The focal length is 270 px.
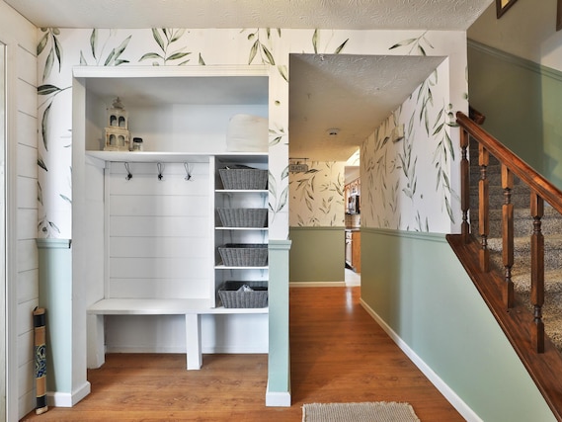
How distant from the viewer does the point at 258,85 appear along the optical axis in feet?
5.92

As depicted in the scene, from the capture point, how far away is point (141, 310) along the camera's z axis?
189 cm

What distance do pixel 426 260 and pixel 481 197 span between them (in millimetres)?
665

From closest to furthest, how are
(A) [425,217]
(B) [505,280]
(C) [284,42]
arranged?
(B) [505,280] → (C) [284,42] → (A) [425,217]

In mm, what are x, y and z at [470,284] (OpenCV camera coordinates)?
(1043, 401, 1484)

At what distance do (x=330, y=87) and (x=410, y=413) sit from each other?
2.14m

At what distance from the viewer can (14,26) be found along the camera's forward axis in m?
1.47

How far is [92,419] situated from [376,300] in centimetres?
253

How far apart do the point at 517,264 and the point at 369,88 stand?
1465mm

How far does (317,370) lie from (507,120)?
2567mm

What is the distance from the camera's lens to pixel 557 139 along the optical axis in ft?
6.46

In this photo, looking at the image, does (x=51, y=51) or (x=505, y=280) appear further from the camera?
(x=51, y=51)

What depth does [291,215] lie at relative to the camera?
4.48 metres

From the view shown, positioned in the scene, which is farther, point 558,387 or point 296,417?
point 296,417

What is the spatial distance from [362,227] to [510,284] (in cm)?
217

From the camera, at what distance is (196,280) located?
213 centimetres

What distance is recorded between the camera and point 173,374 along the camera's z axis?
1900mm

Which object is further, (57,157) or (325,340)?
(325,340)

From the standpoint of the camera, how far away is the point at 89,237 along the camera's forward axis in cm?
193

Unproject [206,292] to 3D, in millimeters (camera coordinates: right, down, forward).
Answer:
(-579, 633, 2131)

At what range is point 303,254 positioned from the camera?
14.7 feet

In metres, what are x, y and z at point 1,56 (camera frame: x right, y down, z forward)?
(-1.46, -0.80, 1.43)

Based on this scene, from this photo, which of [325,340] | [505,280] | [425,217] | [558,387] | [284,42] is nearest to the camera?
[558,387]
